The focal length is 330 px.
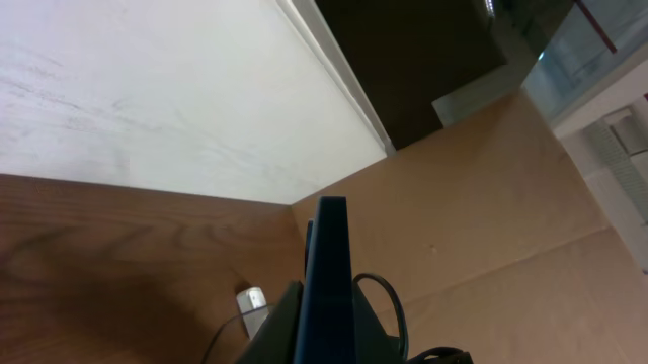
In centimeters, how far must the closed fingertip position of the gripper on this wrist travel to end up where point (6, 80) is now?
32.3

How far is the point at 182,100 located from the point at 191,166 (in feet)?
0.617

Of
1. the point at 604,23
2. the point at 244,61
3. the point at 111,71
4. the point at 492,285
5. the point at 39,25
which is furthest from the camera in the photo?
the point at 604,23

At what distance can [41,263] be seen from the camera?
352 millimetres

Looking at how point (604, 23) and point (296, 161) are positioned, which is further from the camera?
point (604, 23)

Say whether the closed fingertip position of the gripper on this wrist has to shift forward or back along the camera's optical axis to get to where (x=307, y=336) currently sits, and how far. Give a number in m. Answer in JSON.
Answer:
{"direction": "back", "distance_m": 0.032}

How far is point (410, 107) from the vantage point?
0.958 metres

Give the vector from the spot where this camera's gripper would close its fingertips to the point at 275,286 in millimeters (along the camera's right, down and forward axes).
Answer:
(-121, 216, 695)

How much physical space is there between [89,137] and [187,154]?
140mm

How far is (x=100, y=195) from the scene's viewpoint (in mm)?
457

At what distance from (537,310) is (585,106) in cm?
246.6

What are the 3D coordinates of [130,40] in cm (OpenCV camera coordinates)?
(-16.3, -11.8, 27.0)

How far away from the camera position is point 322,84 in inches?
18.23

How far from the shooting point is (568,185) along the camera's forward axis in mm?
821

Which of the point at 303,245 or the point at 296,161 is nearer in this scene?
the point at 296,161

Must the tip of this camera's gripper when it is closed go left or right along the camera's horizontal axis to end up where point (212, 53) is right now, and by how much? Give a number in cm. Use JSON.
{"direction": "left", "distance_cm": 11.1}

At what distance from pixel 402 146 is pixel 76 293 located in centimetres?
86.8

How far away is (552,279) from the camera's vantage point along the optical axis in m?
0.817

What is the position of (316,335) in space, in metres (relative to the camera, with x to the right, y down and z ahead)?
(-0.002, 0.030, 0.064)

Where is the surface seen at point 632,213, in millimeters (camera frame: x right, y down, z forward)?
(2603, 266, 2773)

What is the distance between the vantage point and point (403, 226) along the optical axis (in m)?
0.964

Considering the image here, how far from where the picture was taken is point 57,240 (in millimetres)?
378

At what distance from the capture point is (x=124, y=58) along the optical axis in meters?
0.283

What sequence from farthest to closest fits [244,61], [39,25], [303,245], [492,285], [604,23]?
[604,23], [303,245], [492,285], [244,61], [39,25]

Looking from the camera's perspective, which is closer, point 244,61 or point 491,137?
point 244,61

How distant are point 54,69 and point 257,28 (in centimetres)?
17.3

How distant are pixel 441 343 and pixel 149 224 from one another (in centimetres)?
79.5
